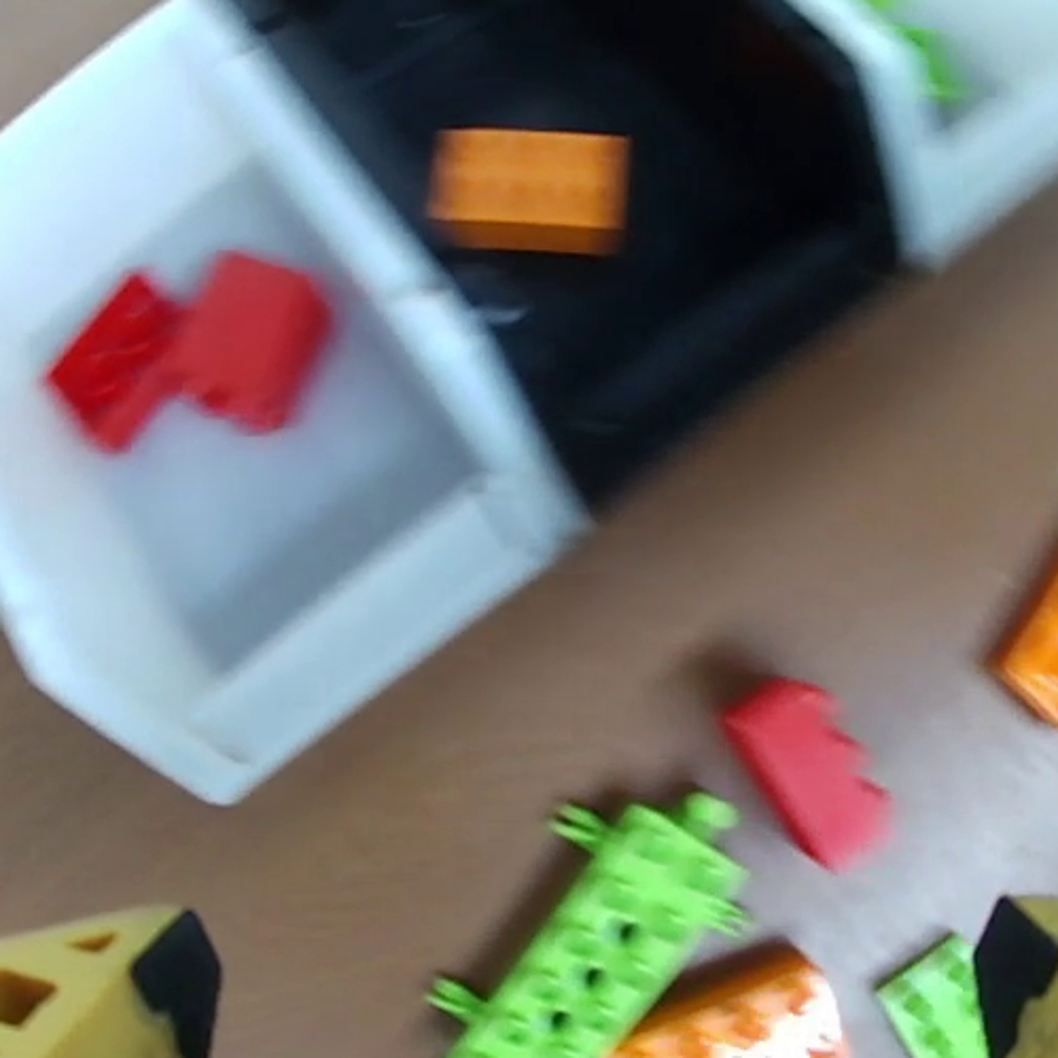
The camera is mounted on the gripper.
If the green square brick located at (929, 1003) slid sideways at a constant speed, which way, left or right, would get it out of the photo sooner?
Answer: Right
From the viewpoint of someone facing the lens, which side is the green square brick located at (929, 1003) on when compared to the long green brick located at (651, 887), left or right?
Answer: Left
